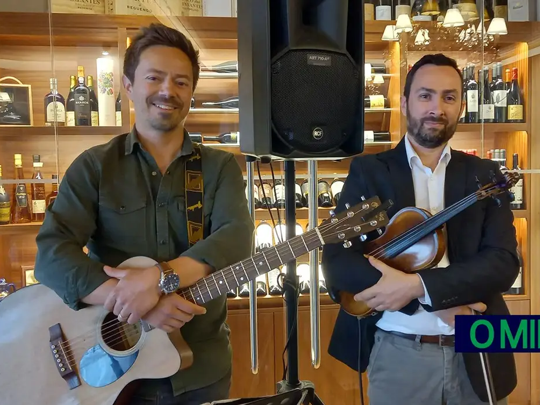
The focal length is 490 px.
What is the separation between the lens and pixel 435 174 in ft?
4.32

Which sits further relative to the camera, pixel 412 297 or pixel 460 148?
pixel 460 148

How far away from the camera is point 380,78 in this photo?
2402 mm

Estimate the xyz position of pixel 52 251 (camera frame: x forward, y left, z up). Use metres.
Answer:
(1.18, 0.50, -0.12)

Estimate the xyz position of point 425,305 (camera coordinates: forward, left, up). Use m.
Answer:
(1.17, -0.38, -0.25)

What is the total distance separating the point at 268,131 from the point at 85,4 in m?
1.62

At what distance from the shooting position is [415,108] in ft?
4.33

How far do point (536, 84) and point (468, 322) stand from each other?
1673 mm

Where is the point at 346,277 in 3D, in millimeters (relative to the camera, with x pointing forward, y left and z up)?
(1221, -192, -188)

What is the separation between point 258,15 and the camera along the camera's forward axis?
1166 mm

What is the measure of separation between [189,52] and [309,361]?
164 centimetres

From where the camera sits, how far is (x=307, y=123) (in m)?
1.18

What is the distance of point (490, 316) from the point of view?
4.14 ft

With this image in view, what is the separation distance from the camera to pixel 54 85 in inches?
94.8

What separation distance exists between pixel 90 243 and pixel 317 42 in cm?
77

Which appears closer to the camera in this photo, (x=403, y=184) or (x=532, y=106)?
(x=403, y=184)

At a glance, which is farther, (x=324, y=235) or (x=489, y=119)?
(x=489, y=119)

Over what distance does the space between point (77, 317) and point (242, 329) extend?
3.89ft

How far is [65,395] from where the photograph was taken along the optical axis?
125cm

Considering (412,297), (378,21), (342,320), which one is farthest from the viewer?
(378,21)

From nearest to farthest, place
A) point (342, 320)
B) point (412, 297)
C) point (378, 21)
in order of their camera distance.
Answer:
point (412, 297) → point (342, 320) → point (378, 21)

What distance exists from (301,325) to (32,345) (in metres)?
1.34

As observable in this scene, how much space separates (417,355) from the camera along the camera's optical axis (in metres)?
1.25
